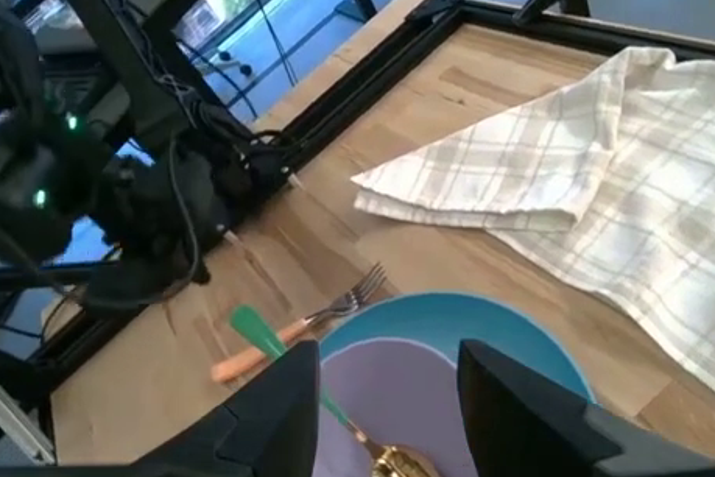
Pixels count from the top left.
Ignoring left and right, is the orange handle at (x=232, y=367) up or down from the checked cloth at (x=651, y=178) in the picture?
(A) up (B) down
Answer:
(B) down
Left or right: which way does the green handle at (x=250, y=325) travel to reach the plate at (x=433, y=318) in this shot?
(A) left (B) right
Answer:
(B) right
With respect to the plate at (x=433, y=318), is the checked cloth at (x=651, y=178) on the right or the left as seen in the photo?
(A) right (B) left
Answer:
(A) right
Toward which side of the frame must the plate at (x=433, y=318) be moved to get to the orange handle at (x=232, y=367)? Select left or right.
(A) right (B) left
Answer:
(B) left
